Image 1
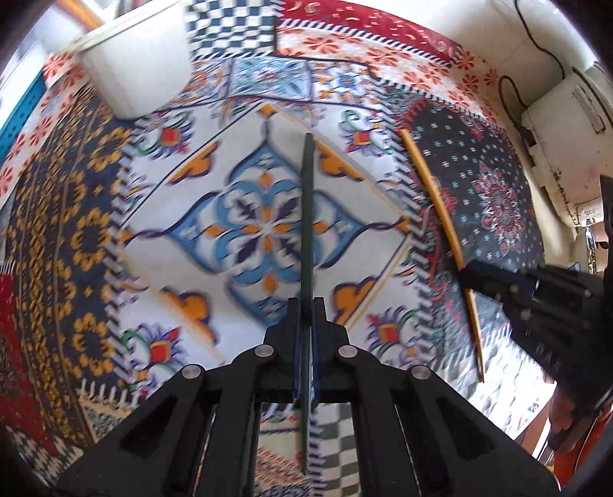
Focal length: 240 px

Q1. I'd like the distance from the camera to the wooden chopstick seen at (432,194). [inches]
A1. 6.4 inches

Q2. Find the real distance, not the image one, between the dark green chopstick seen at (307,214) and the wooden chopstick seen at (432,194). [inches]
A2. 4.1 inches

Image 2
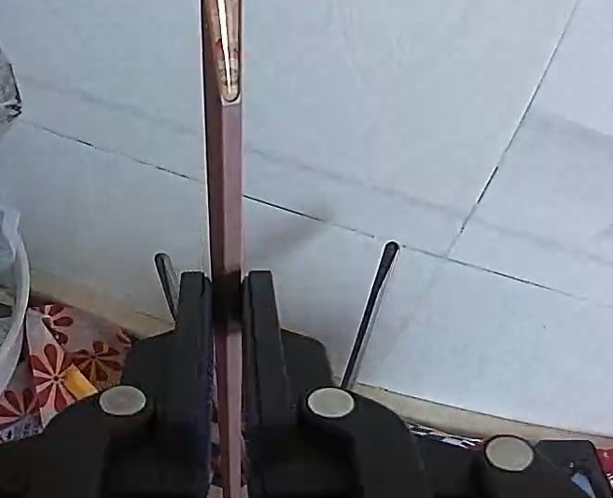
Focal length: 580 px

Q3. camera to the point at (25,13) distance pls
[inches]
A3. 9.1 inches

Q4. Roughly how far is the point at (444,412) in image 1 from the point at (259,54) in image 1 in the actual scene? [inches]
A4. 10.6 inches

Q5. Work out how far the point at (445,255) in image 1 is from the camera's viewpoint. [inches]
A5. 6.2 inches

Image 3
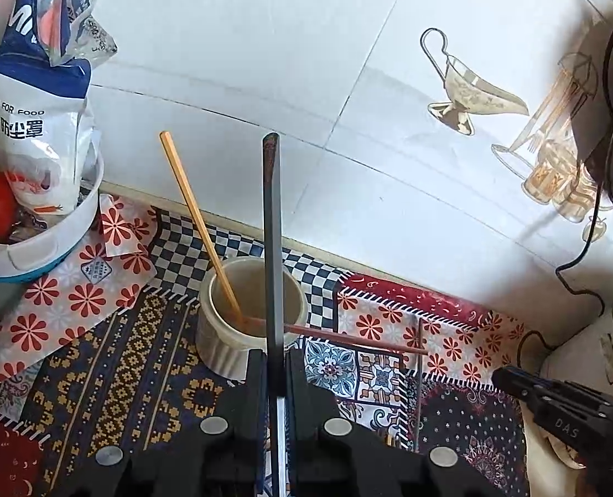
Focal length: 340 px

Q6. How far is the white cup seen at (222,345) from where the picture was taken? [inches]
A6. 10.3 inches

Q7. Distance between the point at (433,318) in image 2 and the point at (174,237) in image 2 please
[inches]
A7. 6.1 inches

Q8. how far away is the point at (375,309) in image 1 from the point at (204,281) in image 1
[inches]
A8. 4.0 inches

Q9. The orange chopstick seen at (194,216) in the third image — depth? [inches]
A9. 9.9 inches

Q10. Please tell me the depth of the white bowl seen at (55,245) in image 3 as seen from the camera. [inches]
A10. 9.1 inches

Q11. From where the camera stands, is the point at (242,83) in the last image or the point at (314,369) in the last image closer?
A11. the point at (242,83) in the last image

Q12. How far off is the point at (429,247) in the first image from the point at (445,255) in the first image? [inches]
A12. 0.7 inches

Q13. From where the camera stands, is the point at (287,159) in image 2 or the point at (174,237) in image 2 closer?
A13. the point at (287,159) in image 2

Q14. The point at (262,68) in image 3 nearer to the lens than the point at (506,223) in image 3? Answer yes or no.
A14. yes

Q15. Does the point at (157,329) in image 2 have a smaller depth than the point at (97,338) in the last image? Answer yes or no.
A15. no

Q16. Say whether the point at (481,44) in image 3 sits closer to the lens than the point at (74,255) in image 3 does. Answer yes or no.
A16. yes

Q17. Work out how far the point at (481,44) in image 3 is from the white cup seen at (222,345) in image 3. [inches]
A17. 13.7 inches

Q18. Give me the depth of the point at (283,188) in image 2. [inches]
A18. 11.0 inches

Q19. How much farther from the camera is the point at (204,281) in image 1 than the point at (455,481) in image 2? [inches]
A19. 1.8 inches

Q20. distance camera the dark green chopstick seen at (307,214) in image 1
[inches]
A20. 5.5 inches

